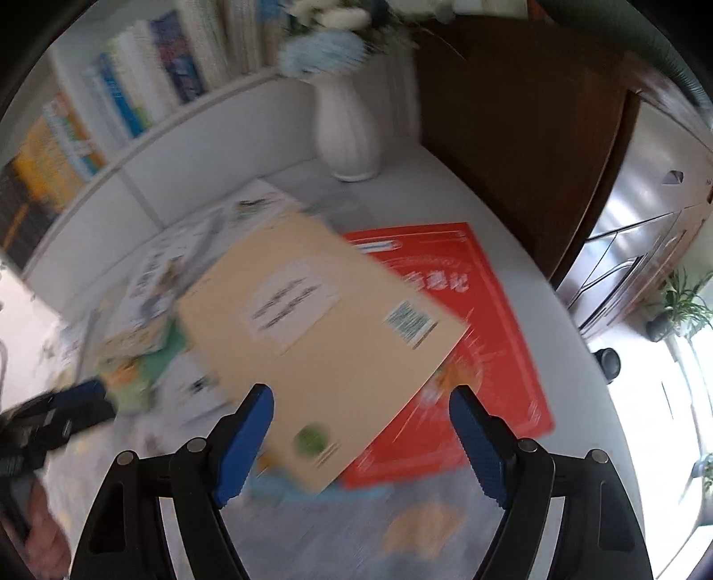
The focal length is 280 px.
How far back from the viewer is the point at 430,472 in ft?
0.545

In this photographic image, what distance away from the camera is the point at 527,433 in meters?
0.173

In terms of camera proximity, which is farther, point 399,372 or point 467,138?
point 467,138

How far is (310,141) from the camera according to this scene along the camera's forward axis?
1.323 ft

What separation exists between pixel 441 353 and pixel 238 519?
223mm

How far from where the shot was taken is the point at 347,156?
1.061 ft

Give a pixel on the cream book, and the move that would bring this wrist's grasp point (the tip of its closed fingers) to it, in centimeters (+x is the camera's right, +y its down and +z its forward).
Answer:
[321,339], offset (-3.1, -1.7, 8.4)

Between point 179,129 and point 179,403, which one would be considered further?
point 179,129

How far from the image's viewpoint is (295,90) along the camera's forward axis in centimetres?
31.7

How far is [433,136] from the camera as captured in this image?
1.192 feet

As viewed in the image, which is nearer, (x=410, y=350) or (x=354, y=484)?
(x=354, y=484)

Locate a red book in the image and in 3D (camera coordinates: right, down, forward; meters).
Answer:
(481, 339), at (0.104, 0.021, 0.218)

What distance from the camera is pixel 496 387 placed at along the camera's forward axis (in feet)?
0.642

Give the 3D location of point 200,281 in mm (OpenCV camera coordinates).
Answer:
(-168, -35, 255)

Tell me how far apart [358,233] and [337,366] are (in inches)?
6.04

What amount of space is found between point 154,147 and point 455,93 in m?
0.465

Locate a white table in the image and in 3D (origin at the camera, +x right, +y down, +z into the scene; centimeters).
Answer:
(513, 250), at (17.5, -7.3, 27.4)

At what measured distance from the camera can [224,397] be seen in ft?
0.672

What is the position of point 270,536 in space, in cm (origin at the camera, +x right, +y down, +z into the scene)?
(-7.2, 18.0, 16.1)

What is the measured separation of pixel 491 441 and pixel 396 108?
50.0 centimetres
